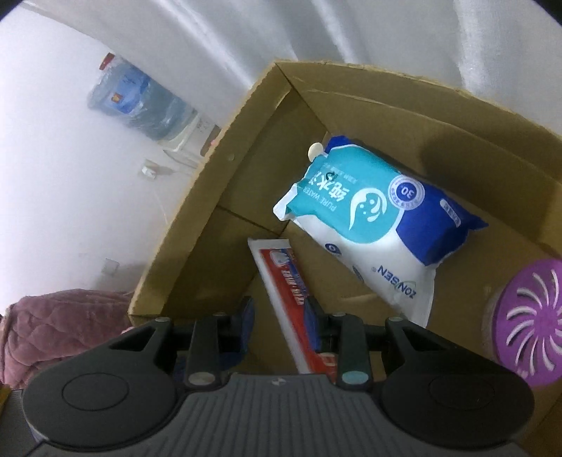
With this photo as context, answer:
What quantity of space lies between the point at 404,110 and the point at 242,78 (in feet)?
1.028

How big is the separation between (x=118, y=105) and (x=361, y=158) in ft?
2.840

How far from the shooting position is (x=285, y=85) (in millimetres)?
160

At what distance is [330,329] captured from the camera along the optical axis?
0.091 meters

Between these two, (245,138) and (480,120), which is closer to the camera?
(480,120)

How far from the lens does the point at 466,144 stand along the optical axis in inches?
4.09

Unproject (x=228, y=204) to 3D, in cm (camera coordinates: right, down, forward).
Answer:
(-3.4, -2.1, 18.3)

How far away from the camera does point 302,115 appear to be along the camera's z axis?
18.1cm

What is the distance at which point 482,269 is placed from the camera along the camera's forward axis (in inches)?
5.28

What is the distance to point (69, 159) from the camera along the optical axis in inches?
28.48

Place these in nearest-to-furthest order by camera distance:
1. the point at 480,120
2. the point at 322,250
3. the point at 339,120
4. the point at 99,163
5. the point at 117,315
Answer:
the point at 480,120 → the point at 339,120 → the point at 322,250 → the point at 117,315 → the point at 99,163

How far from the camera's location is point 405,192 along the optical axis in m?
0.125

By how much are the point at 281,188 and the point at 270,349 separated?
0.445 ft

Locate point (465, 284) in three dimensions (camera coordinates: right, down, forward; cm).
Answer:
(12.8, 3.4, 14.0)

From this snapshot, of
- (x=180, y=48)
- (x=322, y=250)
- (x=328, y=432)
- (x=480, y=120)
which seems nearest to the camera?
(x=328, y=432)

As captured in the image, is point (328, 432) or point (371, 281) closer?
point (328, 432)

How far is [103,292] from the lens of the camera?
68.5 cm

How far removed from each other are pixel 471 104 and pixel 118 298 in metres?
0.857

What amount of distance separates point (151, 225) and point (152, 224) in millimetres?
10

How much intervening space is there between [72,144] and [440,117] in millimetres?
1069

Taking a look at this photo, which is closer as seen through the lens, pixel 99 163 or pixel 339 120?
pixel 339 120

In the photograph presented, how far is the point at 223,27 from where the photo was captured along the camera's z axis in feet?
0.851

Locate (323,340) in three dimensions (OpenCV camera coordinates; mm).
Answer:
(18, 39, 91)
